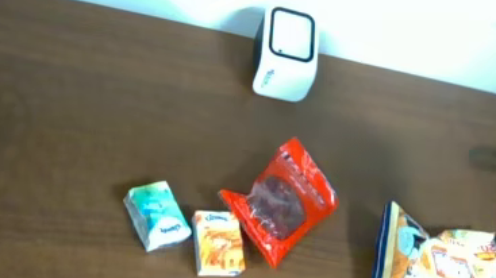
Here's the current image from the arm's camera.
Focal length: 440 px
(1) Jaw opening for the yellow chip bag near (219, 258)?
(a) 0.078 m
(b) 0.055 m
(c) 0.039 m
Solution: (b)
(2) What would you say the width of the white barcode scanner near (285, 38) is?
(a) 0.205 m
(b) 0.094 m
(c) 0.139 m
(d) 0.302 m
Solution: (b)
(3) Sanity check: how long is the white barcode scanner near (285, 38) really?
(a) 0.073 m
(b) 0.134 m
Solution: (b)
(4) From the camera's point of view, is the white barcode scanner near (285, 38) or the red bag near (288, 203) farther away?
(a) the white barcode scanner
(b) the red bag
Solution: (a)
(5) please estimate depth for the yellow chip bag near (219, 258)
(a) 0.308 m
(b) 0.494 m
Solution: (b)
